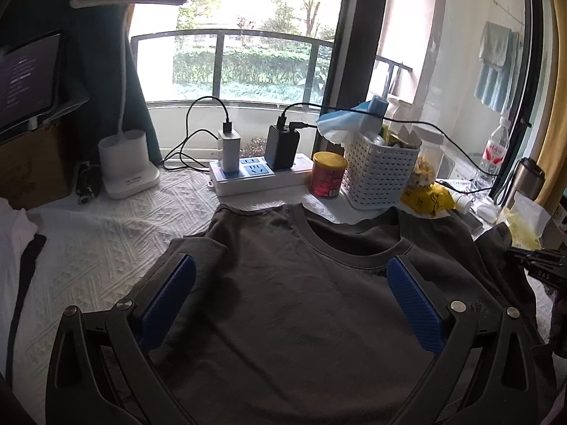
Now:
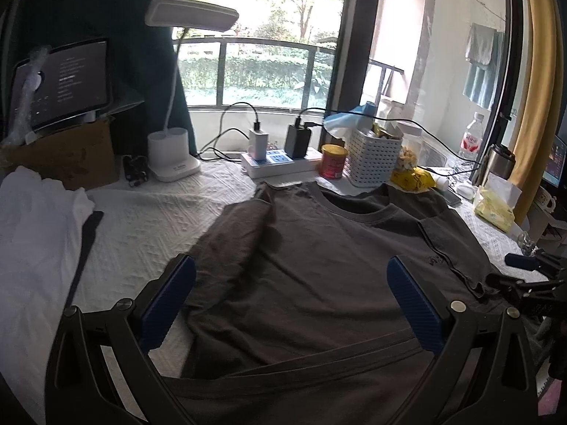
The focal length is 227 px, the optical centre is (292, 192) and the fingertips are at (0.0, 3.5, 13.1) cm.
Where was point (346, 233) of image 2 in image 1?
[335, 287]
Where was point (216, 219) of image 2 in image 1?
[158, 259]
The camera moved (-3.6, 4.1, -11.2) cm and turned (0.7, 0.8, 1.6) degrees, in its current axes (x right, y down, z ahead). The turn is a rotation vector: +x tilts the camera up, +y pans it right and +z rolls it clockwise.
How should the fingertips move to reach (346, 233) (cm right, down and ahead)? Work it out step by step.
In image 1: (335, 287)
Lens distortion: too large to triangulate
Depth by eye ≈ 33.2 cm
Right of the camera ≈ 8.2 cm
Down from the camera ≈ 6.1 cm
Offset = (right, down, depth) − fingertips = (8.2, 6.1, 33.2) − (0.0, 3.5, 13.1) = (8.2, 2.6, 20.1) cm
Between the fingers? no
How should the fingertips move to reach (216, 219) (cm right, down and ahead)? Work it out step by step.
In image 1: (158, 259)
Lens distortion: too large to triangulate
Depth by eye ≈ 31.6 cm
Right of the camera ≈ -11.1 cm
Down from the camera ≈ 3.9 cm
Offset = (right, down, depth) − fingertips = (-11.1, 3.9, 31.6) − (0.0, 3.5, 13.1) = (-11.1, 0.4, 18.5) cm
Between the fingers? no
